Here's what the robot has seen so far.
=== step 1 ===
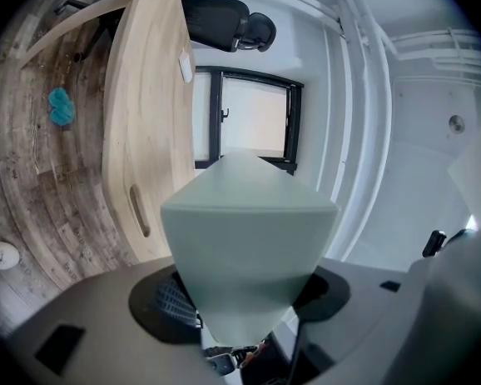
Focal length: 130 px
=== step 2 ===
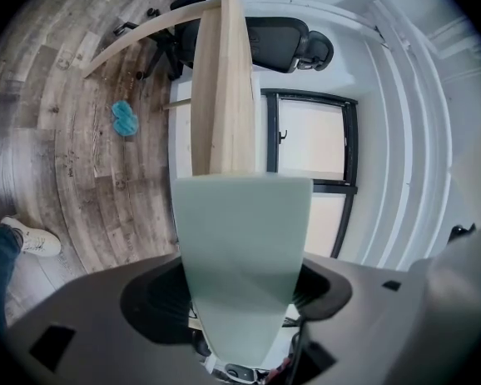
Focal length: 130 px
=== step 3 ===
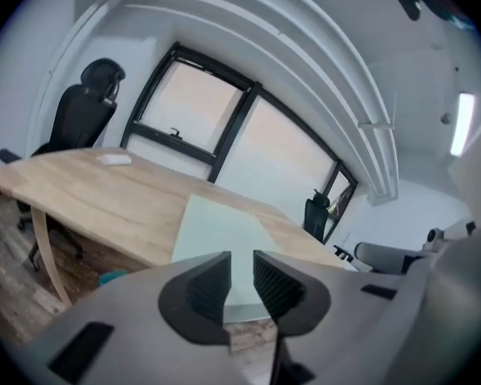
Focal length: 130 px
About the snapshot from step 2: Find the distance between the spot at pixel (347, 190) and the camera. The camera is 999 mm from the spot at pixel (347, 190).
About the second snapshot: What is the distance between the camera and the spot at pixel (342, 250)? About 1115 mm.
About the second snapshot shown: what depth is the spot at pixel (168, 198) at 1034 mm.
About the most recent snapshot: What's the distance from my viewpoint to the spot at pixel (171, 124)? That's 948 mm.
